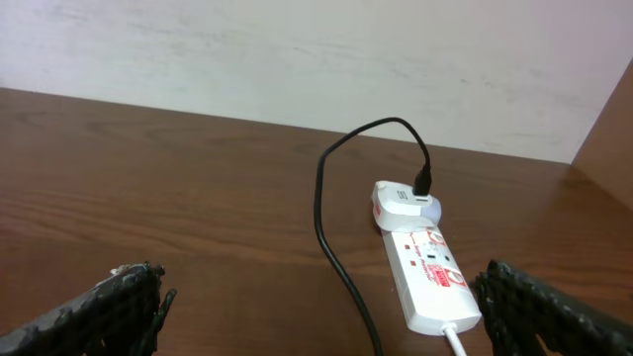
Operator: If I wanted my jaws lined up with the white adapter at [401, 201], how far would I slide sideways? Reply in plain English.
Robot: Measured sideways from the fingers, the position of the white adapter at [401, 201] is 91 millimeters right.
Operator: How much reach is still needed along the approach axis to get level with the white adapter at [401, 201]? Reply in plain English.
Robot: The forward offset of the white adapter at [401, 201] from the gripper's fingertips along the gripper's axis is 228 millimeters.
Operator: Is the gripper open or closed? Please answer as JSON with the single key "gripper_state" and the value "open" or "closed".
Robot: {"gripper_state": "open"}
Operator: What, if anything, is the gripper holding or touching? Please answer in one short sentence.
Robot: The gripper is not holding anything.
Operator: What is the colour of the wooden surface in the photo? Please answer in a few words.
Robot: Dark brown
